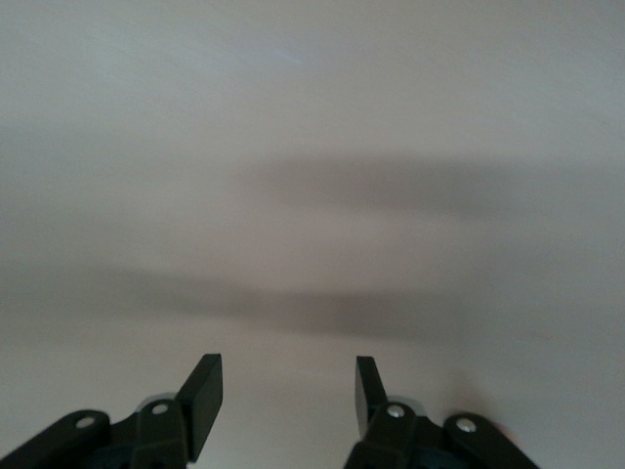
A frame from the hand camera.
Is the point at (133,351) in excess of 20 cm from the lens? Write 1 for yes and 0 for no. 1
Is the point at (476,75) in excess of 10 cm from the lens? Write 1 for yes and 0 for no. 1
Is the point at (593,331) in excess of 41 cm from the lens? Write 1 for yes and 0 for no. 0
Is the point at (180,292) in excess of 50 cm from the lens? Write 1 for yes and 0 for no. 0
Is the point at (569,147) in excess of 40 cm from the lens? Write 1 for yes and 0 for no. 0
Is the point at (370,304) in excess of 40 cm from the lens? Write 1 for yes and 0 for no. 0
